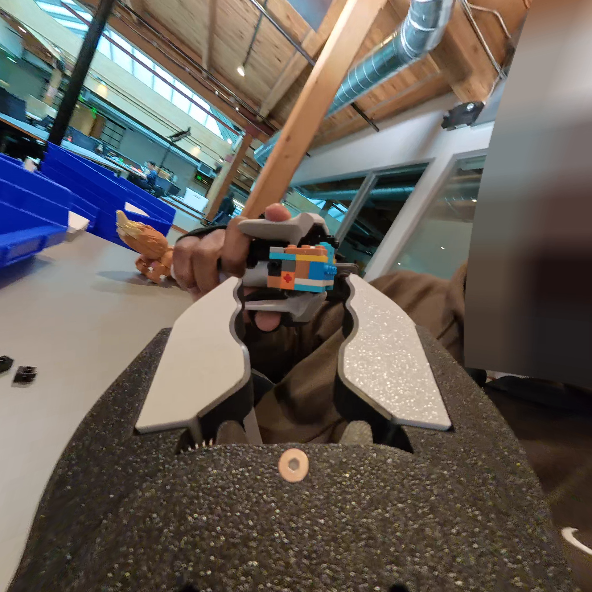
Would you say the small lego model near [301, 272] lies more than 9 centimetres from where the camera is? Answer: yes
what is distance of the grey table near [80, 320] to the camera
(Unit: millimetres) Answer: It's about 277 millimetres away.
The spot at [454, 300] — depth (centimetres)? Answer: Maybe 31.0 centimetres.
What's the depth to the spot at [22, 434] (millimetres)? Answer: Roughly 157 millimetres from the viewpoint.
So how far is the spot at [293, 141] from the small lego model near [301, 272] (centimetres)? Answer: I'd say 183.1 centimetres.
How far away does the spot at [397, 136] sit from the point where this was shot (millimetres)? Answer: 3004 millimetres or so.
